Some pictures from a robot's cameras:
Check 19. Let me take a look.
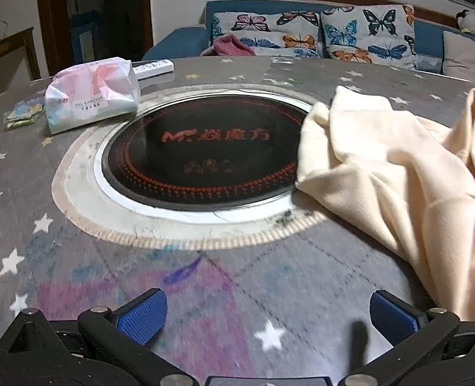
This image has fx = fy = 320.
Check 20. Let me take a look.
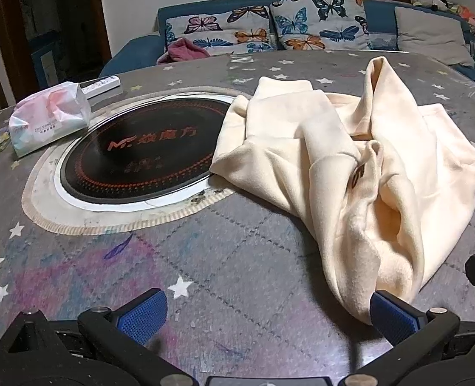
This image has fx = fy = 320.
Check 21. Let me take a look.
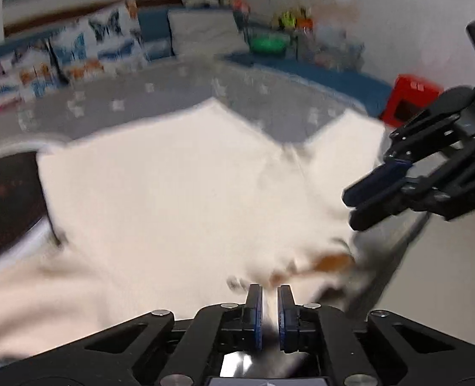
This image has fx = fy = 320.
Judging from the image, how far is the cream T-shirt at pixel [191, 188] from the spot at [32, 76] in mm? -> 1735mm
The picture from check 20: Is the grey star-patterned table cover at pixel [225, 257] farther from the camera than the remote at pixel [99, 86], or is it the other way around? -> The remote
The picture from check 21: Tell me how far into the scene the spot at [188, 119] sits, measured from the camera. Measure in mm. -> 450mm
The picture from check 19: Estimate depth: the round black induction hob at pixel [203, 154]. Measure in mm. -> 298mm
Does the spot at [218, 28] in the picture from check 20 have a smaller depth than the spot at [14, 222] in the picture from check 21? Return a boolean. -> False
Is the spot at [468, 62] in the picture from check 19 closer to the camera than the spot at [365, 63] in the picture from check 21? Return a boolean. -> True
